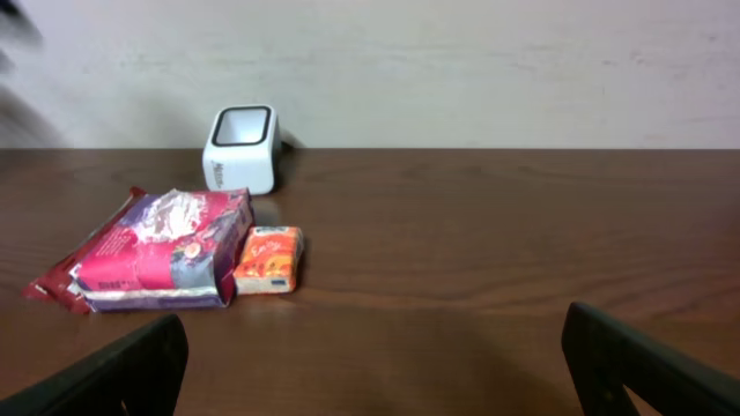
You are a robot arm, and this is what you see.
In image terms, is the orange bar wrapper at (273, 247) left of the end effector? yep
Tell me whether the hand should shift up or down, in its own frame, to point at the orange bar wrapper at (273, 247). down
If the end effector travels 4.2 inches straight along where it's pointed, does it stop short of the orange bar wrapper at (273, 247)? yep
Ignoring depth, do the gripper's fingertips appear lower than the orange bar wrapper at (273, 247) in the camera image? yep
